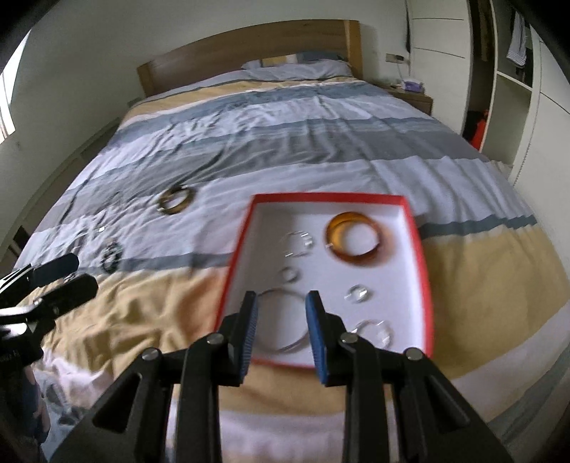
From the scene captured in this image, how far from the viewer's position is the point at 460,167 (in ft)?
1.07

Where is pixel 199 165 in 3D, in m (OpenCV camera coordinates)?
(-0.191, -0.172, 0.462)

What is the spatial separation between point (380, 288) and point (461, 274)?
0.375ft

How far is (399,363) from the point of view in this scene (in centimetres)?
6.5

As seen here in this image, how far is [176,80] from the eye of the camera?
4.272 feet

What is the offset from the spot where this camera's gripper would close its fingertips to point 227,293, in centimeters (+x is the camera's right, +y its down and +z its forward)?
(-5.8, 1.9, 9.1)

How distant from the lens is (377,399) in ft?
0.15

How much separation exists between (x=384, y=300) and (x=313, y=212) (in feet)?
0.50

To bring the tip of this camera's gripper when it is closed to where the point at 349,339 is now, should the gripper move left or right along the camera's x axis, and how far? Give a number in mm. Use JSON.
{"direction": "right", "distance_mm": 26}

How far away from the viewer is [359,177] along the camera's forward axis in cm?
34.1

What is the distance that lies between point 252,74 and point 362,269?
1.48 m

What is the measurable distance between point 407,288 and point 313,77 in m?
1.42

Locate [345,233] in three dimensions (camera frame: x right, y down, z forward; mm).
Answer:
(82, -9, 277)

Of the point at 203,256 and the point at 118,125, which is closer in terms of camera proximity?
the point at 203,256

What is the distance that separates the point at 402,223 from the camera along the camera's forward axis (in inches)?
10.13

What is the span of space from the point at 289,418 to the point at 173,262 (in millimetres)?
248

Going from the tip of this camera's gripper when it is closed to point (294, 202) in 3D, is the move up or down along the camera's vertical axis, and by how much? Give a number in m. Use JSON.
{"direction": "up", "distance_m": 0.087}

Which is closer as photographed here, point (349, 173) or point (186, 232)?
point (186, 232)

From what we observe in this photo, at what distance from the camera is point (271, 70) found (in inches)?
45.62

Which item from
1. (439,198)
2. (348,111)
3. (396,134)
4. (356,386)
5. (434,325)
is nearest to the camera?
(356,386)

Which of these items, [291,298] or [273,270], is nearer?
[291,298]

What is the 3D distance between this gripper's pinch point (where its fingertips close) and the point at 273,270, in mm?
133

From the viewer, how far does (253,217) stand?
0.939 feet

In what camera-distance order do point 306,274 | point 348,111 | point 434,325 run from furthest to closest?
point 348,111 > point 306,274 > point 434,325

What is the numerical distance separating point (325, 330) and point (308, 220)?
0.729 feet

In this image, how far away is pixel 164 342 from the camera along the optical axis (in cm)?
21.0

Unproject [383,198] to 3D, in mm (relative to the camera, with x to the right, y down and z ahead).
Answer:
(132, -54, 262)
